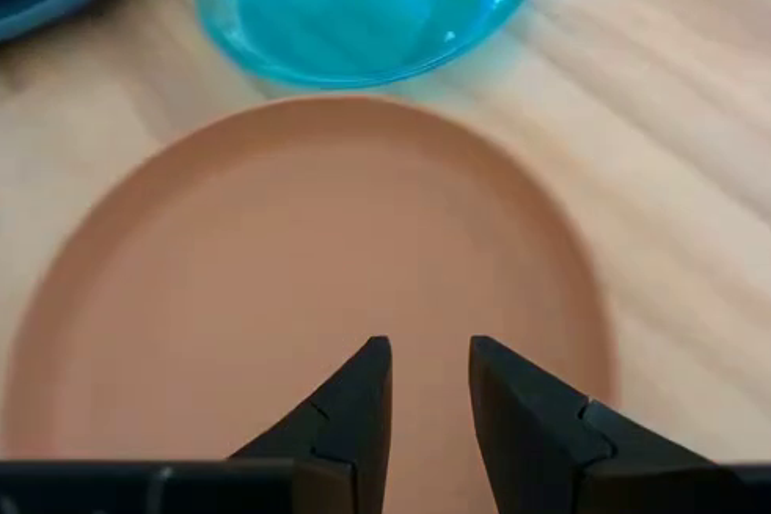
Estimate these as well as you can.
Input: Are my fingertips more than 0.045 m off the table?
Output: yep
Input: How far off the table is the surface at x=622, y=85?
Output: Its height is 0.000 m.
